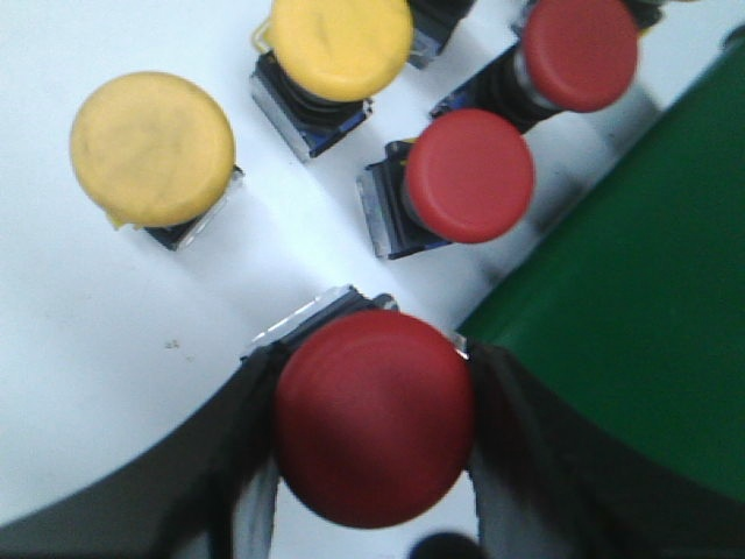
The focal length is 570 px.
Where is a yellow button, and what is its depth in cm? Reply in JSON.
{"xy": [151, 139], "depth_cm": 14.4}
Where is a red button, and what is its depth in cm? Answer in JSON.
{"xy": [374, 401], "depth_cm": 10.6}
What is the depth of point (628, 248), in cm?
18.4
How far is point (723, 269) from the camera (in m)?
0.194
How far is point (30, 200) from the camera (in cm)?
20.2
